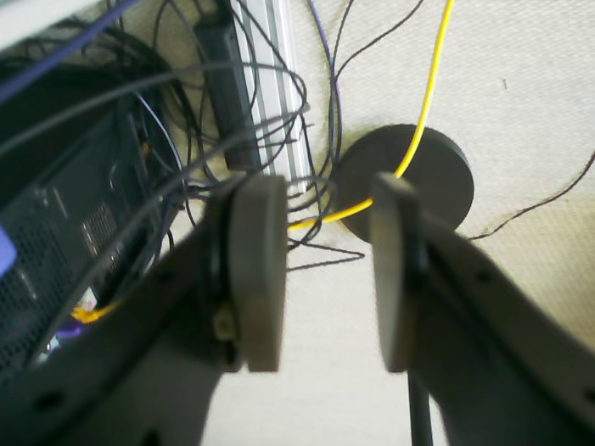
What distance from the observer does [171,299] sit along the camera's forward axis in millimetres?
82

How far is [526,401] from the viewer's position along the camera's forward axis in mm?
57

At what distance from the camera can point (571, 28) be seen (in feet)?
1.78

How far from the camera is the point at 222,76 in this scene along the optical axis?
1.994 ft

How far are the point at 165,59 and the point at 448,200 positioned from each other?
1.475 feet

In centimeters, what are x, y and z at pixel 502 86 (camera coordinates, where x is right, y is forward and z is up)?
(26.9, 59.6, 17.9)

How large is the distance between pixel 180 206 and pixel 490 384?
2.377 ft

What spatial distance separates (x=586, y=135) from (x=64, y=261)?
0.67m

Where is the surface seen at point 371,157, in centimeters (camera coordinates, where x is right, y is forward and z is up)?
(10.8, 66.7, 9.5)

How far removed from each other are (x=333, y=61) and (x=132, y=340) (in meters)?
0.58

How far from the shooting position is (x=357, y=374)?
1.04 metres

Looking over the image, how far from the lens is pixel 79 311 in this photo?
1.733ft

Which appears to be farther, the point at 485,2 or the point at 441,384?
the point at 485,2

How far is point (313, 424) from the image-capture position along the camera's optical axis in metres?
1.20

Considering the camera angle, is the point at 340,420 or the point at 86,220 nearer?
the point at 86,220

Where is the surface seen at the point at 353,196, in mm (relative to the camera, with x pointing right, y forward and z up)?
(88, 711, 41)

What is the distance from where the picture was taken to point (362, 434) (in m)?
1.21

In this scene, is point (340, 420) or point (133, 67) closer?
point (133, 67)

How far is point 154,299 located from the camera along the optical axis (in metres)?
0.08

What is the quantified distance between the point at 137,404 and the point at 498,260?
2.624 feet

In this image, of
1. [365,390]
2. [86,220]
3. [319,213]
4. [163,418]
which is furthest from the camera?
[365,390]

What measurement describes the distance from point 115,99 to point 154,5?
132 millimetres

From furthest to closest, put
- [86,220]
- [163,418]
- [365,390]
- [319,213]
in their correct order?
[365,390], [319,213], [86,220], [163,418]
